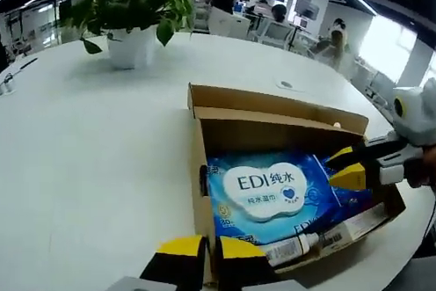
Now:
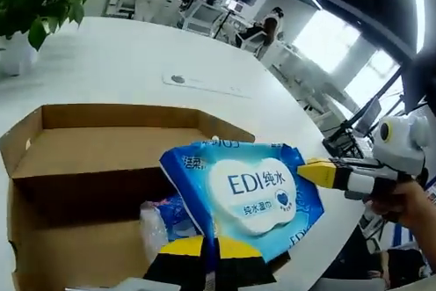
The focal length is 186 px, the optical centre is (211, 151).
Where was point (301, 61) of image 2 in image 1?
[370, 72]
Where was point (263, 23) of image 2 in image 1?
[330, 36]
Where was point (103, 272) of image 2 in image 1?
hidden
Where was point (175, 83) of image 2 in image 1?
[285, 87]
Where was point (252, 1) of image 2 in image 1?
[314, 15]
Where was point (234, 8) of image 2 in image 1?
[299, 24]
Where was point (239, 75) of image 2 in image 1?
[328, 84]
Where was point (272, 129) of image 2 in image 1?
hidden
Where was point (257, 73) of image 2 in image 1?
[340, 83]
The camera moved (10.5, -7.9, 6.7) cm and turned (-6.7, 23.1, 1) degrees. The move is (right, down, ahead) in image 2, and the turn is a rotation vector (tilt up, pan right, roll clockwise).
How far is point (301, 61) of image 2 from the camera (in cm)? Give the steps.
Match in image 1: (370, 72)
Lens distortion: too large to triangulate
Depth by eye: about 380.8 cm
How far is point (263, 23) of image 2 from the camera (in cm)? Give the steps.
Match in image 1: (330, 36)
Lens distortion: too large to triangulate
Depth by eye: about 220.3 cm
